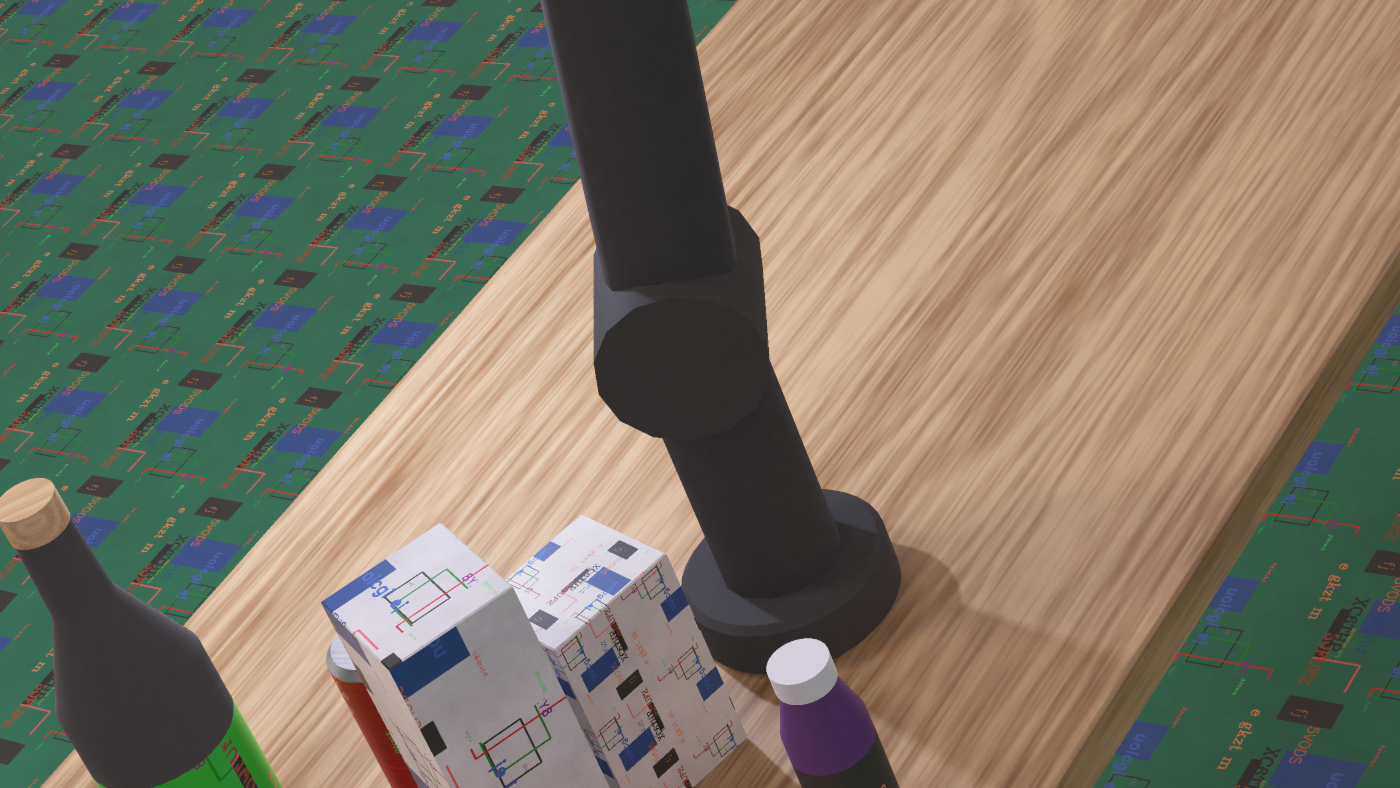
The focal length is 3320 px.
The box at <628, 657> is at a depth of 1.61 m.
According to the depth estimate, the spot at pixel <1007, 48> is 2.12 m from the camera.
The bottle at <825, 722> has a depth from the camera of 1.52 m.
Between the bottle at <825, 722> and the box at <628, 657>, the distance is 0.14 m.
